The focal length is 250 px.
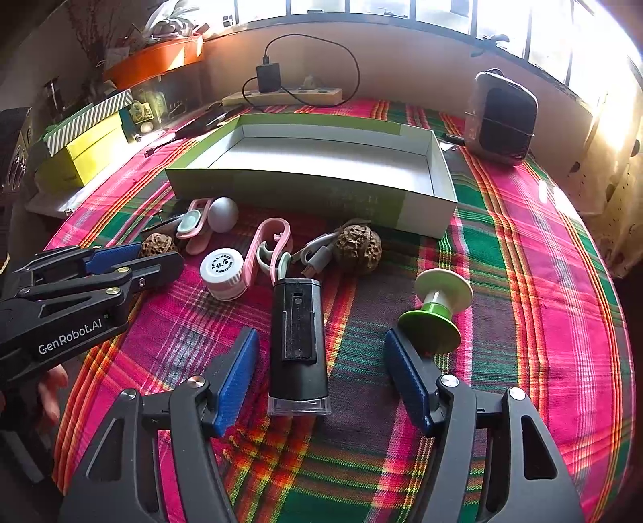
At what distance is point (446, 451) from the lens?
0.145 ft

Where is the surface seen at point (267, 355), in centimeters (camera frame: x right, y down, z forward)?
(-2.7, 4.4, 11.9)

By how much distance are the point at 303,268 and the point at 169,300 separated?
0.298 feet

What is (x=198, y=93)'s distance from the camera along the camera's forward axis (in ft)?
1.564

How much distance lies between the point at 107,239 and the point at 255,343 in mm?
207

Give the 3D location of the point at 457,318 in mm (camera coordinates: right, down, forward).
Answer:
(82, 29, 129)

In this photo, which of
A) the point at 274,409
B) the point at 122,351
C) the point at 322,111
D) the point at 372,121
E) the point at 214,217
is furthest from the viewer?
the point at 322,111

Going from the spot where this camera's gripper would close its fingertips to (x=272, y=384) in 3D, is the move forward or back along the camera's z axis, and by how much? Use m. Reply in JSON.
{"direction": "back", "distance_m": 0.036}

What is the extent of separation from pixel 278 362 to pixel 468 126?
371 mm

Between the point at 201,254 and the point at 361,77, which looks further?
the point at 361,77

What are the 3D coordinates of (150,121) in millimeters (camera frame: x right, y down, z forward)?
(-411, -360, 412)

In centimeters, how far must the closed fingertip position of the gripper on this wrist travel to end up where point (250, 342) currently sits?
4.0

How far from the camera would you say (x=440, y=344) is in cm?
10.7

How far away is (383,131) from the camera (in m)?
0.243

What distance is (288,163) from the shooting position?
9.27 inches

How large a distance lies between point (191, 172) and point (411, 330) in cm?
20.0

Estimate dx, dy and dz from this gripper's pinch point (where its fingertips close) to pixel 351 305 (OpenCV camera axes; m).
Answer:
(0.016, -0.017, 0.008)

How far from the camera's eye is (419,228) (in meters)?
0.166

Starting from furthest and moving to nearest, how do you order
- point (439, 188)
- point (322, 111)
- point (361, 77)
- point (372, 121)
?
point (361, 77), point (322, 111), point (372, 121), point (439, 188)

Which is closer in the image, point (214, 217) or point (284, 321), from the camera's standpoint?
point (284, 321)

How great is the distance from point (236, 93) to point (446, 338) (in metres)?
0.611

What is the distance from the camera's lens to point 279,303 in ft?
0.377

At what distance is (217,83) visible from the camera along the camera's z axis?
48.6 centimetres

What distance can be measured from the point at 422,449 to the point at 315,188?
0.552 ft

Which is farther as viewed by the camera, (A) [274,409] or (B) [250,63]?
(B) [250,63]

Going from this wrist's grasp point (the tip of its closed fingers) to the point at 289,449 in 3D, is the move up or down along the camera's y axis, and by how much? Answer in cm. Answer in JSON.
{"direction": "down", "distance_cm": 4.4}

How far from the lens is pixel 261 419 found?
0.099 m
